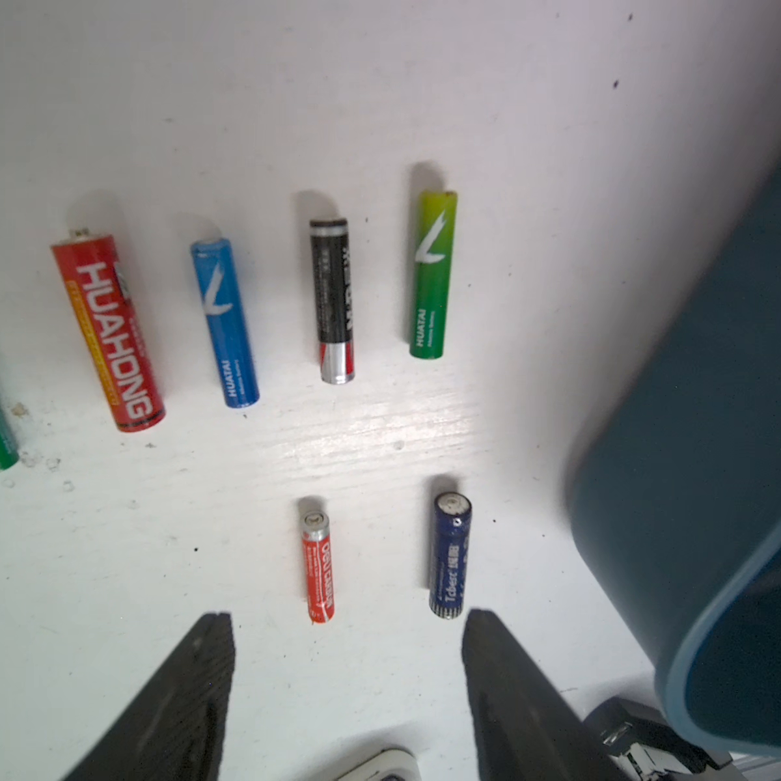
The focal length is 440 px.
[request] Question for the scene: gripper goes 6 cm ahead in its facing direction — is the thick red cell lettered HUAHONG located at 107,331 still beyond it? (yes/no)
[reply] No.
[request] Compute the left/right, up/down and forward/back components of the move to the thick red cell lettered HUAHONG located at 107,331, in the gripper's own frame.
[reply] Measured from the fingertips in the tool frame, the thick red cell lettered HUAHONG located at 107,331 lies 6.1 cm left, 5.0 cm up and 4.0 cm forward.
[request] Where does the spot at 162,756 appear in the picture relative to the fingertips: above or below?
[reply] The spot at 162,756 appears below the fingertips in the picture.
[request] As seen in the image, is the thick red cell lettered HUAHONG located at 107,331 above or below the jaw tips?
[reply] The thick red cell lettered HUAHONG located at 107,331 appears above the jaw tips in the image.
